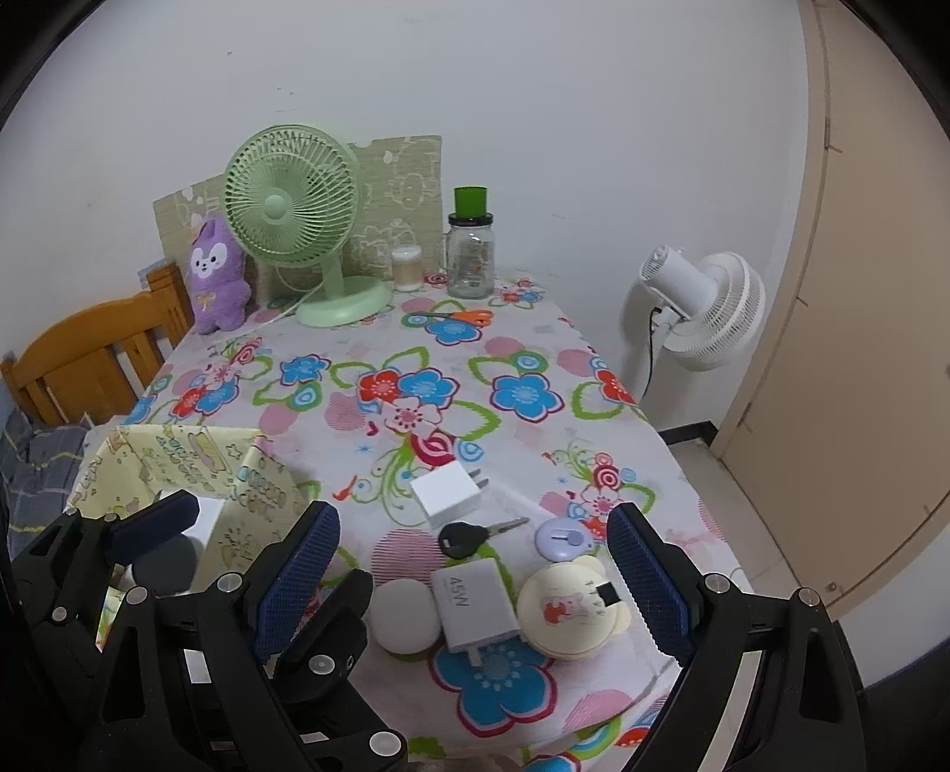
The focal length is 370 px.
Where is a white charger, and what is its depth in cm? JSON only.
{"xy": [480, 606], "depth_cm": 20.6}
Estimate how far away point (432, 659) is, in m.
0.199
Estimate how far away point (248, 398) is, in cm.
40.1
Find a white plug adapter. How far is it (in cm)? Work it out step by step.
Location: (447, 492)
Opposite edges: (442, 466), (463, 516)
Size in the image = √((463 − 442)² + (516 − 466)²) = 54 px
Real size ≈ 4.3 cm
Depth = focal length × real size / size in the image = 370 × 4.3 / 54 = 29.5 cm
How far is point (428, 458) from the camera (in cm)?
33.1
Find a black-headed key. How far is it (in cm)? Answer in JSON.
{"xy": [469, 538], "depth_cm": 26.8}
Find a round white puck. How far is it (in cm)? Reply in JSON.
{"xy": [405, 616], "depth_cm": 20.8}
